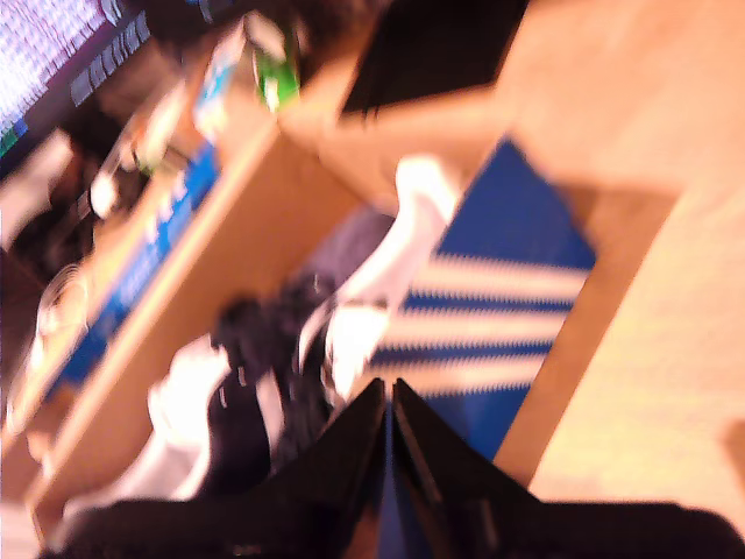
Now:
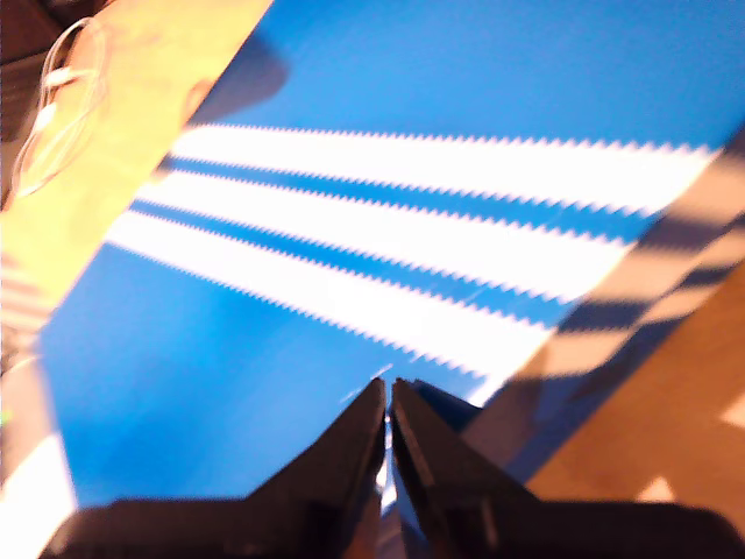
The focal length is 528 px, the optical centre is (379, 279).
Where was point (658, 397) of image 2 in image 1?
[539, 439]
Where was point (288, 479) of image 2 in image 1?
on the gripper
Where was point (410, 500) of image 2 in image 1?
on the gripper
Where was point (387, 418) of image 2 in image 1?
on the gripper
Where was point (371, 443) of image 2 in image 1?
on the gripper
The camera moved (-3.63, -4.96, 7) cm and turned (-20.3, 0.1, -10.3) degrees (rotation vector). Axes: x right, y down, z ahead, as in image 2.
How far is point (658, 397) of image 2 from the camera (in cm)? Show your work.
Same point in image 1: (539, 439)
Lens distortion: small
Without the rotation = (539, 439) rotated by (20.3, -0.1, 10.3) degrees = (517, 273)
Shift in x = 517 - 658 = -141 px
Pixels from centre = 517 - 379 = 138 px
Depth = (focal length × move right - pixels from centre × move ahead) / shift = (528 × (-3.63) - 138 × 7) / (-141) = (-1916.64 - 966) / (-141) = -2882.64 / (-141) = 20.4 cm
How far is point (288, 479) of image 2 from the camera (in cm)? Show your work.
Same point in image 1: it moves with the camera, so can't triangulate
Depth ≈ 8.4 cm
